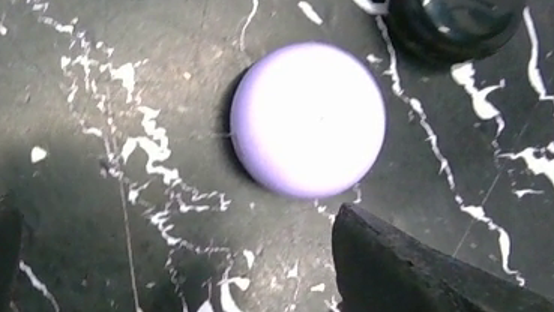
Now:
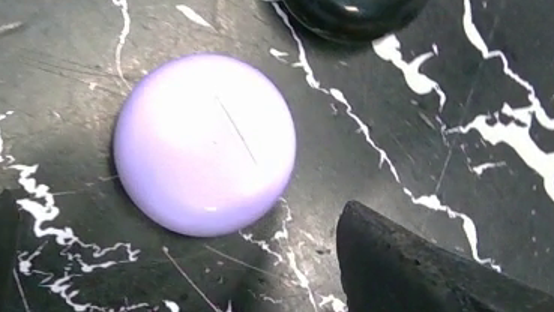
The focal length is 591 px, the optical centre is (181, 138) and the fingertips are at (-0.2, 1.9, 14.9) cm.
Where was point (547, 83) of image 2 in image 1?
out of view
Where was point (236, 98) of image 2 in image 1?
[341, 87]
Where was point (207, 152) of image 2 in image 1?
[305, 129]
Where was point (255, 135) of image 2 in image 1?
[353, 121]
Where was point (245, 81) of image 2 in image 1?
[352, 74]
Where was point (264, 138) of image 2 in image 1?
[360, 125]
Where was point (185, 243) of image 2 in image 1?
[269, 204]
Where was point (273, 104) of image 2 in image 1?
[372, 99]
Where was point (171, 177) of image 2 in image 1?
[270, 144]
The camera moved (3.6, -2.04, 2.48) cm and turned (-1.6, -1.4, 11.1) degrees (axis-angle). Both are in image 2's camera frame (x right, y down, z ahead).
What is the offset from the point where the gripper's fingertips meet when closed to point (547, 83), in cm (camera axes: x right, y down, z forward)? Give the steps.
Match in image 1: out of view, so can't triangulate
Depth by eye ≈ 19.2 cm
Right of the camera = (x − centre x) × depth / focal length = (547 − 181) × 19.2 / 591 = 11.9 cm
Down from the camera = (y − centre y) × depth / focal length = (83 − 138) × 19.2 / 591 = -1.8 cm
From the fingertips = (right, down, depth) − fingertips = (11.9, -1.8, 19.2) − (-0.2, 1.9, 14.9) = (12.1, -3.7, 4.3) cm
Between the fingers? no
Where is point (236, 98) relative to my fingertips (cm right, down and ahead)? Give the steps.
Match in image 1: (341, 87)
Lens distortion: small
Corrected for the turn = (341, 87) rotated by (1.6, 1.4, -11.1) degrees = (343, 38)
Shift in x = 343 − 236 = 107 px
Pixels from centre = 343 − 181 = 162 px
Depth = (focal length × move right − pixels from centre × move ahead) / shift = (591 × 3.6 − 162 × 2.48) / 107 = (2127.6 − 401.76) / 107 = 1725.84 / 107 = 16.1 cm
Right of the camera = (x − centre x) × depth / focal length = (236 − 181) × 16.1 / 591 = 1.5 cm
Down from the camera = (y − centre y) × depth / focal length = (98 − 138) × 16.1 / 591 = -1.1 cm
From the fingertips = (right, down, depth) − fingertips = (1.5, -1.1, 16.1) − (-0.2, 1.9, 14.9) = (1.7, -3.0, 1.2) cm
Between the fingers? no
